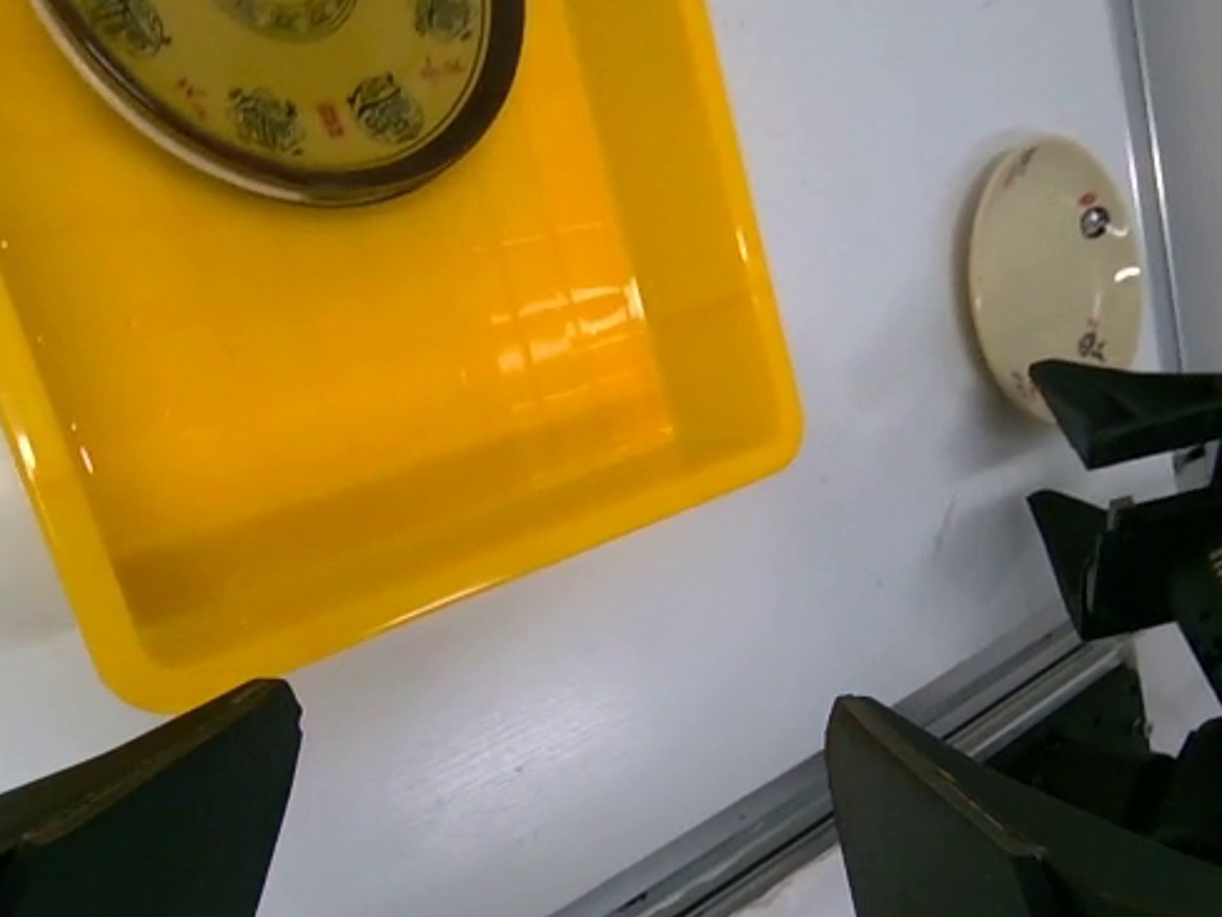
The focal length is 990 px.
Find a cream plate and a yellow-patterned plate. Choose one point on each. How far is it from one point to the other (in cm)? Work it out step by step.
Cream plate: pixel (1055, 251), depth ~ 53.7 cm
Yellow-patterned plate: pixel (304, 93), depth ~ 29.2 cm
Gap in the image plane ~ 34.2 cm
Depth gap = 53.7 - 29.2 = 24.5 cm
Straight-line distance = sqrt(gap in the image plane**2 + depth gap**2) = sqrt(34.2**2 + 24.5**2) = 42.1 cm
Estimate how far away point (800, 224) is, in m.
0.435
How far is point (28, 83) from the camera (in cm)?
27.4
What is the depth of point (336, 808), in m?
0.334
